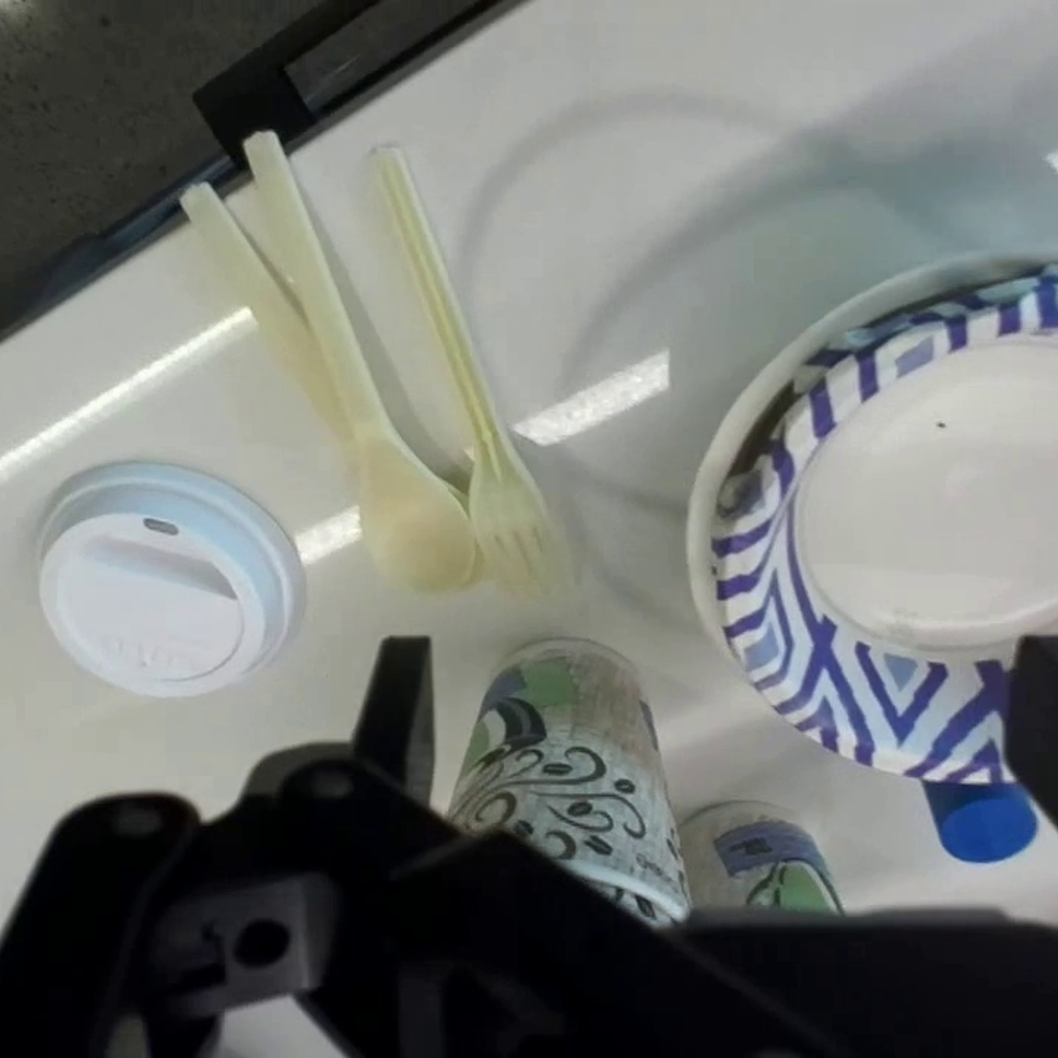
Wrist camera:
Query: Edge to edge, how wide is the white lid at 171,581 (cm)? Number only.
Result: 8.7
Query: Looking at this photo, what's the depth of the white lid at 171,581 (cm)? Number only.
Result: 35.8
